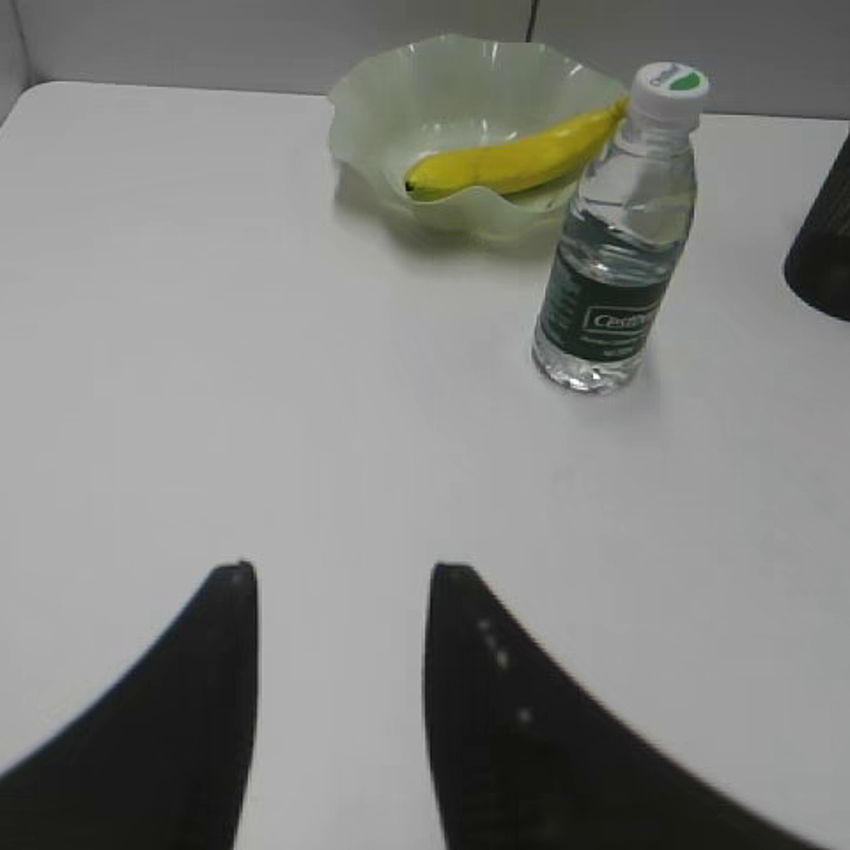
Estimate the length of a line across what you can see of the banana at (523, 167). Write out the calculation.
Real size ~ 3.2 cm
Opposite edges: (515, 141), (529, 187)
Size in the image = sqrt((529 - 515)**2 + (187 - 141)**2) = 48 px
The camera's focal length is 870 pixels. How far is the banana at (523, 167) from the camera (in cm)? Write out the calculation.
Distance from the camera = focal length * real size / size in the image = 870 * 3.2 / 48 = 58.0 cm
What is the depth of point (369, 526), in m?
0.425
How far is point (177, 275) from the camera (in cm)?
55.2
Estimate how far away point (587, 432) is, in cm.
46.7
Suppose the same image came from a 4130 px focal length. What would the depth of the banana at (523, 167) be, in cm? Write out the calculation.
Distance from the camera = focal length * real size / size in the image = 4130 * 3.2 / 48 = 275.3 cm
